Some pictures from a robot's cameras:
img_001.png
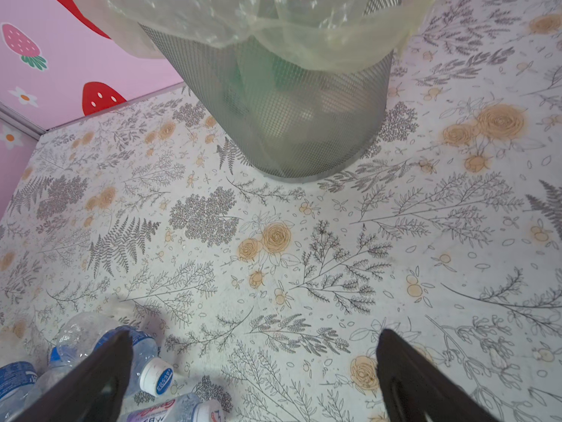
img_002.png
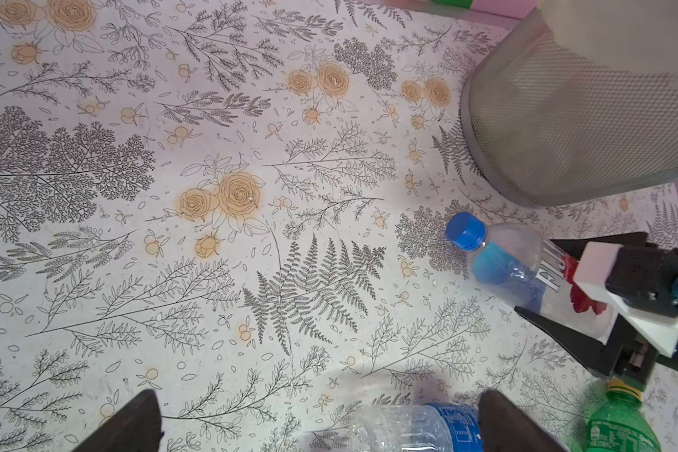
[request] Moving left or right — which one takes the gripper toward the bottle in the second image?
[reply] right
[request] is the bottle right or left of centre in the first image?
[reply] left
